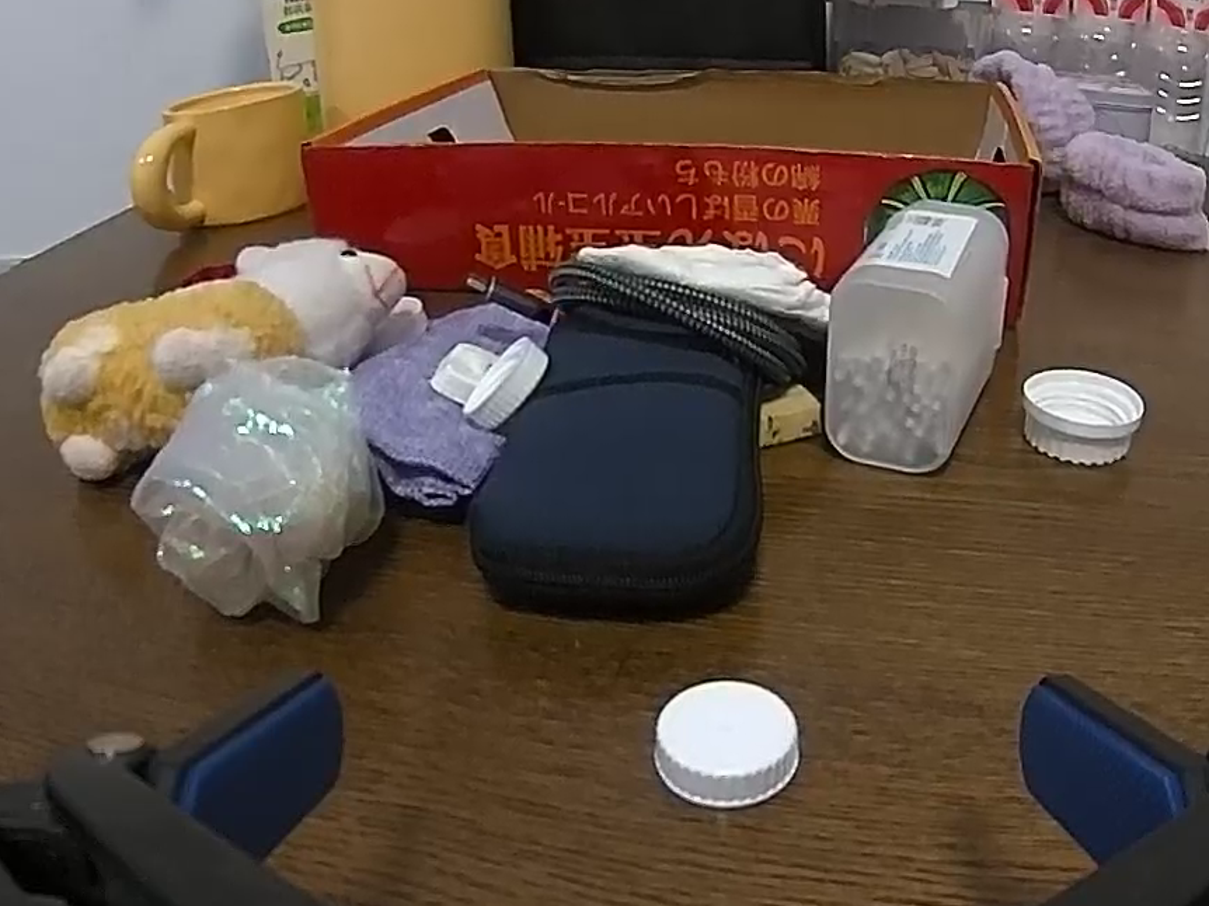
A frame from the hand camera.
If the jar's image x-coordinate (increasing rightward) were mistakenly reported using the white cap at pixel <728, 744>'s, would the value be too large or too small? Too small
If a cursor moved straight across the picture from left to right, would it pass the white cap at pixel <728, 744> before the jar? Yes
